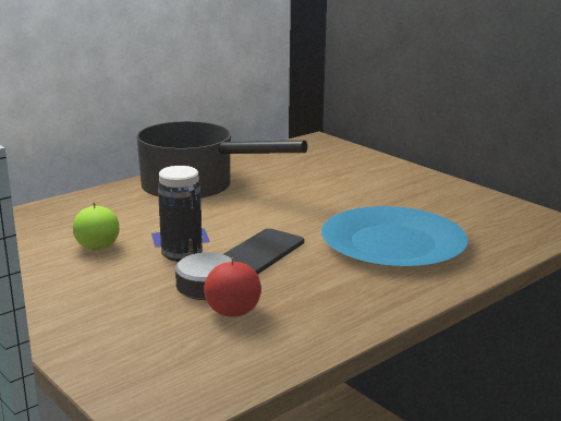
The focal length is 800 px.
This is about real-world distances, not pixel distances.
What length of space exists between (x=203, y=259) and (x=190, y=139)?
48.2cm

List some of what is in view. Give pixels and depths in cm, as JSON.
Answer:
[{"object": "plate", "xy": [394, 236], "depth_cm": 128.0}, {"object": "pot", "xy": [199, 158], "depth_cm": 140.5}, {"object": "jar", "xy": [180, 212], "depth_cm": 115.9}, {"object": "phone", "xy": [265, 249], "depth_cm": 122.0}]

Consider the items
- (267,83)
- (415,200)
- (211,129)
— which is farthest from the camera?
(267,83)

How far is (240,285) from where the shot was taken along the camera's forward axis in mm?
1011

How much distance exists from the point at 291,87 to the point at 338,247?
61.82 inches

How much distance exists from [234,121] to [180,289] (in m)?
0.776

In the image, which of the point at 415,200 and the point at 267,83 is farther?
the point at 267,83

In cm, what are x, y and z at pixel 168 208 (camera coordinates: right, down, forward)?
(-16.2, -0.2, 116.1)

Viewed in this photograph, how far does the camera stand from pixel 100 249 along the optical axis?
4.048 ft

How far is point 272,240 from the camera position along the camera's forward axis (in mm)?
1250

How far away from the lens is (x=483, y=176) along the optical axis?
1528mm

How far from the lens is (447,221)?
51.34 inches

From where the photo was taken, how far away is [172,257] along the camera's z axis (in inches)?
46.81

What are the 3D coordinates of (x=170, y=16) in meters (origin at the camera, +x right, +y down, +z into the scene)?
(-0.221, -0.388, 1.618)

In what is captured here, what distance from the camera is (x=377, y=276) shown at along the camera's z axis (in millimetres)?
1157

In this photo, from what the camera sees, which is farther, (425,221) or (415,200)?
(415,200)

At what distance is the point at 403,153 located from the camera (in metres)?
1.671

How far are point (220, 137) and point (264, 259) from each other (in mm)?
406
